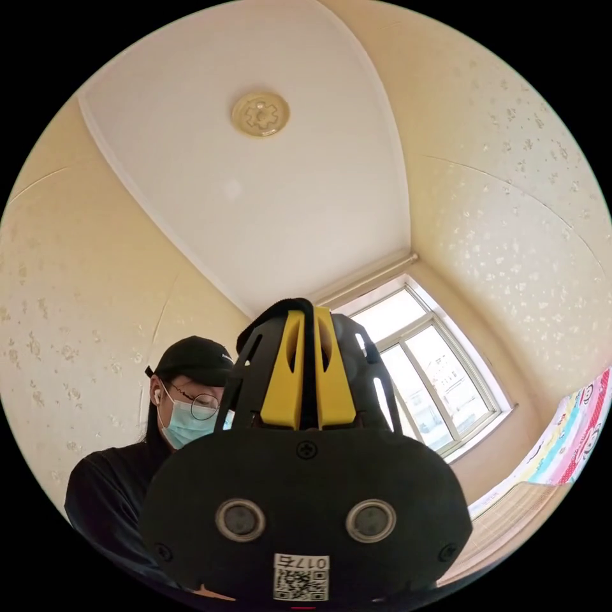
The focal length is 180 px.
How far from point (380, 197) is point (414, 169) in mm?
528

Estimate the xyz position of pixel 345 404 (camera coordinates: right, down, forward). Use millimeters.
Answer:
(17, 36, 63)

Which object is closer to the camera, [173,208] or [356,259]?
[173,208]

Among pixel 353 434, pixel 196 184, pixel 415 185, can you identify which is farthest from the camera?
pixel 415 185

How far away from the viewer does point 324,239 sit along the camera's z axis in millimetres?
1818

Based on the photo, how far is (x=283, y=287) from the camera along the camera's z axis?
7.043 feet

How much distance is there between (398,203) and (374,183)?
0.437 metres

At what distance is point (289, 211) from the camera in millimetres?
1499

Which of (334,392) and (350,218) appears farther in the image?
(350,218)

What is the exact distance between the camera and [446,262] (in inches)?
66.01

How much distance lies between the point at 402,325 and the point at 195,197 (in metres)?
2.633

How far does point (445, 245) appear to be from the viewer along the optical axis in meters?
1.555

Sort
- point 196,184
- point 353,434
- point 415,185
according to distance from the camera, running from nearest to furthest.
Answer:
1. point 353,434
2. point 196,184
3. point 415,185

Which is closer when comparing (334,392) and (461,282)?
(334,392)

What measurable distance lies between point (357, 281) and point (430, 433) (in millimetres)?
2055

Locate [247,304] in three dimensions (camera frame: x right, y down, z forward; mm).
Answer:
(-710, -92, 2180)

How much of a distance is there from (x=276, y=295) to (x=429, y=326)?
78.36 inches

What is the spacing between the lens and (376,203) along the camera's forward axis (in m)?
1.613

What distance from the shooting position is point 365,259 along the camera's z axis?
2175 millimetres

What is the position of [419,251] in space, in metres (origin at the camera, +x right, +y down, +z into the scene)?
(1.615, -0.832, 2.071)

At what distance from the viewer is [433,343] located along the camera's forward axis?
1.795 metres

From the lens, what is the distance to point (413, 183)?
57.25 inches

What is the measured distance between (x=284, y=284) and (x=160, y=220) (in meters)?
1.507
